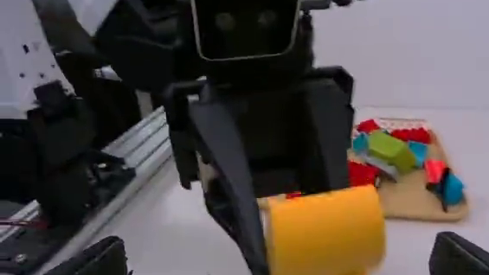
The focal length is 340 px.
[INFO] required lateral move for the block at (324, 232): Right.
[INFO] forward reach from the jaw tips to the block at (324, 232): 2.0 centimeters.
